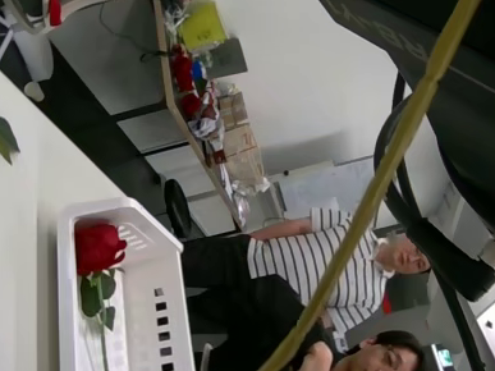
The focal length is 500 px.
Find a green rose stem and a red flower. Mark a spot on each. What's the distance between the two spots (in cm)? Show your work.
Green rose stem: at (102, 314), depth ≈ 71.6 cm
Red flower: at (94, 248), depth ≈ 67.6 cm
Gap in the image plane ≈ 10.1 cm
Depth gap = 71.6 − 67.6 = 4.0 cm
Total distance = √(gap in the image plane² + depth gap²) = √(10.1² + 4.0²) = 10.9 cm
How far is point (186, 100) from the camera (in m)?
2.153
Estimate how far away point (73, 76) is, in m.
2.941
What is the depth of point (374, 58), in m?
3.234
